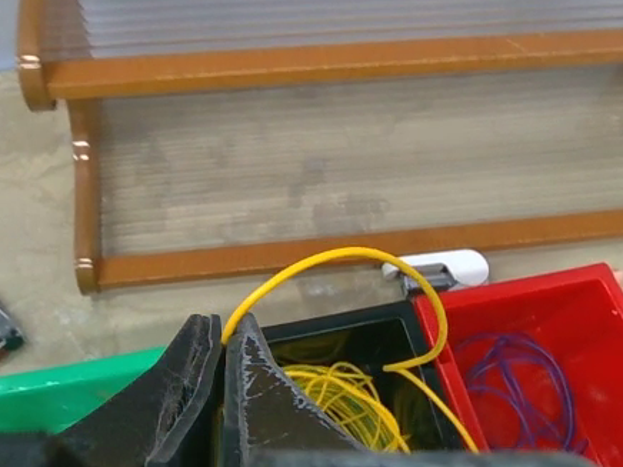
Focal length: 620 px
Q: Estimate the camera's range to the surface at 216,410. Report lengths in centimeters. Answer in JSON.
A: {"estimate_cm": 9.2}
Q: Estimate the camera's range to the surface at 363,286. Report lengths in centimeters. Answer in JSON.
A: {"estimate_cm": 42.9}
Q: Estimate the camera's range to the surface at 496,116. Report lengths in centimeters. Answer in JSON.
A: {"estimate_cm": 51.8}
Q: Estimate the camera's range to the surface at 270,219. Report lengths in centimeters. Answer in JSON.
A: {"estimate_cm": 44.4}
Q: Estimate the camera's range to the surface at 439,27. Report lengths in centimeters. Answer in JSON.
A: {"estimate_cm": 42.4}
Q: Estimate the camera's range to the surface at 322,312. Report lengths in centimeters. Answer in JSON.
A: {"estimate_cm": 41.5}
